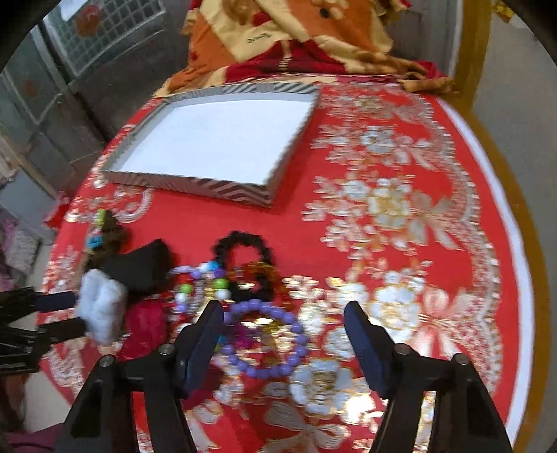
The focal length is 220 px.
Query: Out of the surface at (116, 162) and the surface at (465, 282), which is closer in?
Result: the surface at (465, 282)
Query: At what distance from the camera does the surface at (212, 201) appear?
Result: 0.24 m
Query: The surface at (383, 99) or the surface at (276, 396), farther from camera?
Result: the surface at (383, 99)
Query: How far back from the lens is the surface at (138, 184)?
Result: 0.28 m
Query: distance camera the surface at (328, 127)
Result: 0.29 m
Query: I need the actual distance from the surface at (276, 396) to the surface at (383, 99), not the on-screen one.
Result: 0.45 m
